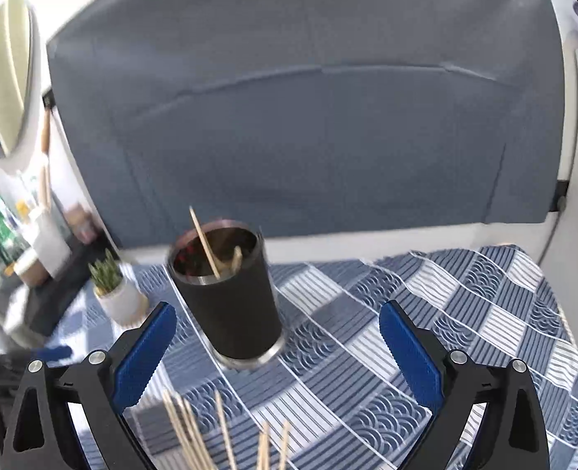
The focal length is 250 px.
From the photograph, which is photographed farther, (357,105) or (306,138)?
(306,138)

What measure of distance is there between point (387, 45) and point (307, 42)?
122mm

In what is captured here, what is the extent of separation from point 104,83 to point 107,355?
524 mm

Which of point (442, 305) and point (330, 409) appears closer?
point (330, 409)

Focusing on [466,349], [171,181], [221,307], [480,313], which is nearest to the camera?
[221,307]

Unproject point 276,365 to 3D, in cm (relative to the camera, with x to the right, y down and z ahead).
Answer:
(-1.4, 16.9, 29.8)

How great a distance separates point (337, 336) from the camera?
0.323 meters

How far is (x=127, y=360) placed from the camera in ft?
0.208

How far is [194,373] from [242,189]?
0.319 meters

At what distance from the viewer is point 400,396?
0.769 feet

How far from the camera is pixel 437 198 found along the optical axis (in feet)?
1.393

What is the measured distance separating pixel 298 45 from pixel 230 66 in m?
0.108

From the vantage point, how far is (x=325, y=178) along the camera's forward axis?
426 millimetres

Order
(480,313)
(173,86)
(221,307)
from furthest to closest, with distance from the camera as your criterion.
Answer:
1. (173,86)
2. (480,313)
3. (221,307)

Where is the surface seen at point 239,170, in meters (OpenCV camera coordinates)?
(-0.087, -0.113, 0.430)

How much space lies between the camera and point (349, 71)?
31.6cm

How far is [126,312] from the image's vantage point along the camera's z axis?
0.355 metres

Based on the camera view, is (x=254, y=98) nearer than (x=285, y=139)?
Yes

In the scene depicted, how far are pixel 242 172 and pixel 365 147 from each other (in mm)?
216

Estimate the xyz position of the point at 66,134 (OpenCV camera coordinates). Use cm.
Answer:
(-52.7, -24.3, 39.4)

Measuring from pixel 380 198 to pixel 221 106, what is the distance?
0.316m

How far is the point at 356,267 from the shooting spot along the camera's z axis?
426 millimetres

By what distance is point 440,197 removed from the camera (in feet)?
1.384
